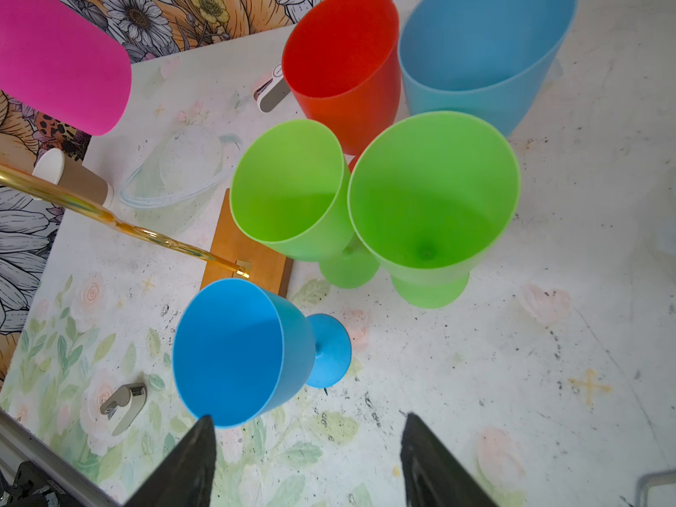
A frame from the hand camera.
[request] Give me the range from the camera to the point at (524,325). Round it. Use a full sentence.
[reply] The point at (524,325) is at a depth of 27cm.
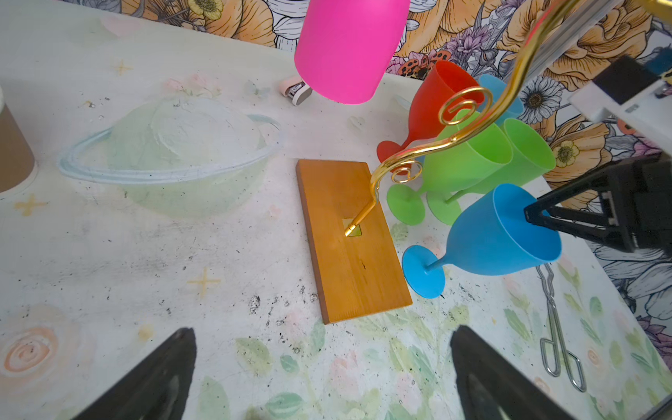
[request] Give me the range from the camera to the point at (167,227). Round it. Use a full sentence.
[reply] The point at (167,227) is at a depth of 30cm.
